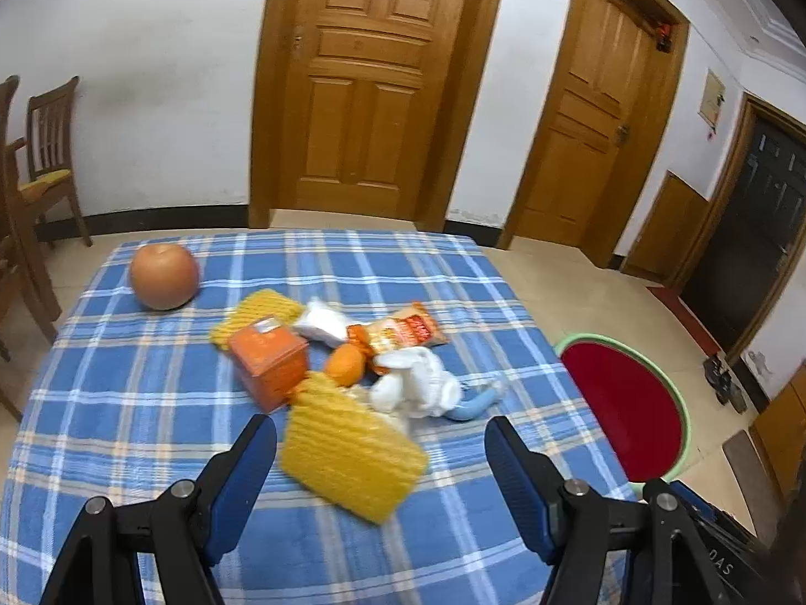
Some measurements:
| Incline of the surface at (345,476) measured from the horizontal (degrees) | 68 |
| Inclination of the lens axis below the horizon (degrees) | 37 |
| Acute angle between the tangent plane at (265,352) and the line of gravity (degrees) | 85 |
